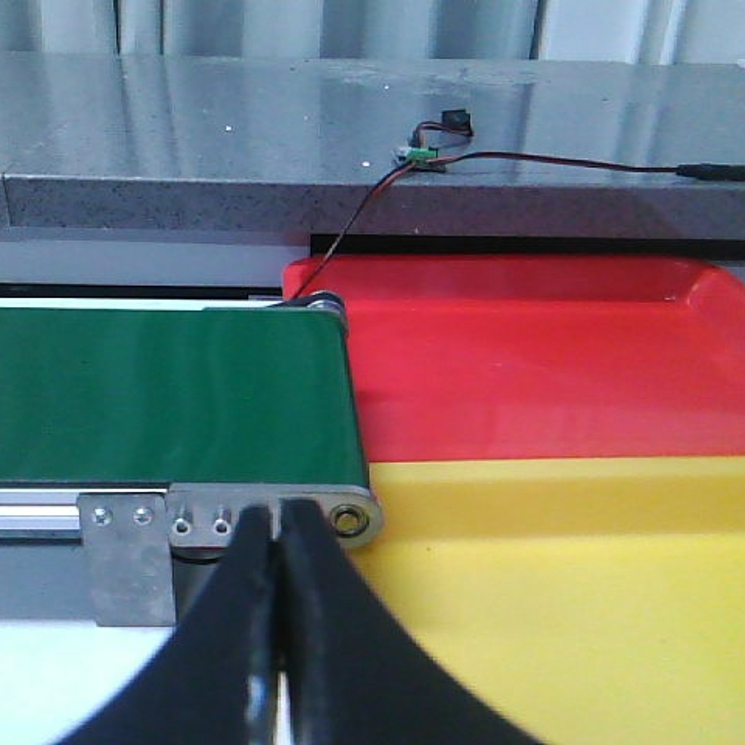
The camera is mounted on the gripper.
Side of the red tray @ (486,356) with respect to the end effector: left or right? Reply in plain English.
Relative to the end effector, the red tray @ (486,356) falls on the right.
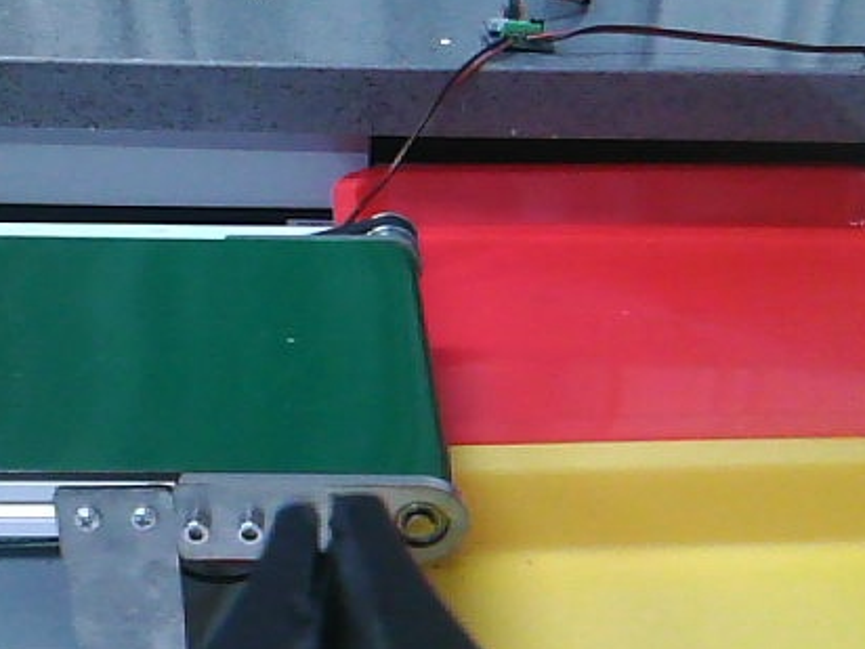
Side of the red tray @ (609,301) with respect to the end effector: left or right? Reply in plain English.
Relative to the end effector, the red tray @ (609,301) falls on the right.
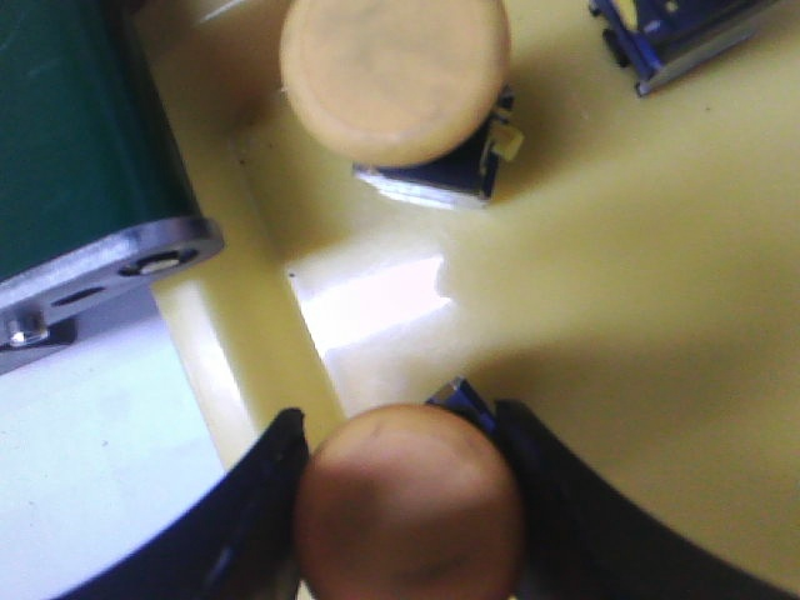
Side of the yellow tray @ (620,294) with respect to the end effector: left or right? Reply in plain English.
Relative to the end effector, the yellow tray @ (620,294) falls on the right.
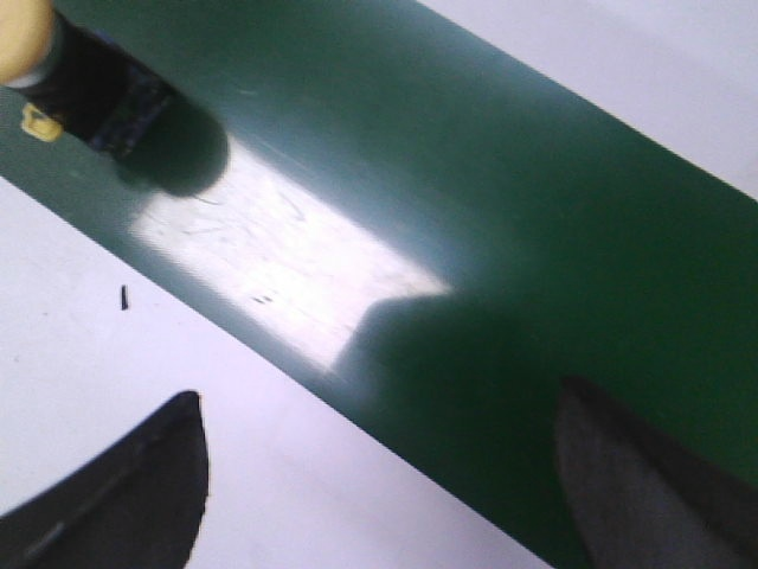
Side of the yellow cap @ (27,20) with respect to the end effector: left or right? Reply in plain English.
Relative to the end effector, the yellow cap @ (27,20) falls on the left.
